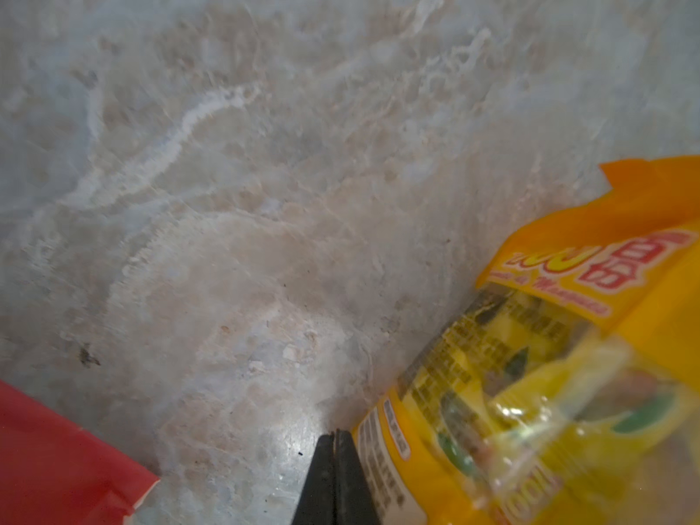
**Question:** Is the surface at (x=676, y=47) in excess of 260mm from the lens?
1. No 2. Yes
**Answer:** 1

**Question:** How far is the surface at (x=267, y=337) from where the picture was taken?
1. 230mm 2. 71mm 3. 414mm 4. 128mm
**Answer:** 4

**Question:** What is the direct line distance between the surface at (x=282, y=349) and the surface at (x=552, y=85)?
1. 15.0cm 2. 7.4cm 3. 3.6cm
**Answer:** 1

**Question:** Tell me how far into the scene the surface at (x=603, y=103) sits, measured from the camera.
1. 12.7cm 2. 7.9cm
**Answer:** 1

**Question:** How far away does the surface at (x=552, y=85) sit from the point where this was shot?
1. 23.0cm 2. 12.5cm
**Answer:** 2

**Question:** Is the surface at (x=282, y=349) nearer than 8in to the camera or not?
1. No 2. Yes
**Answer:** 2

